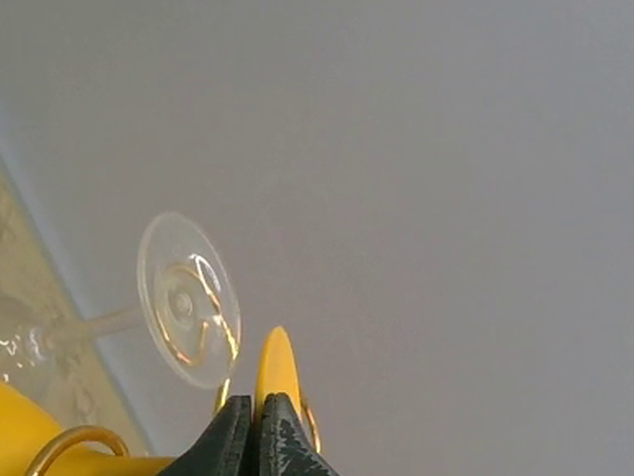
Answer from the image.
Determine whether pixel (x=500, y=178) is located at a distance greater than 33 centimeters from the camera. yes
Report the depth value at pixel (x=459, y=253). 64.5 centimeters
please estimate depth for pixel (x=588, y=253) 62.5 centimeters
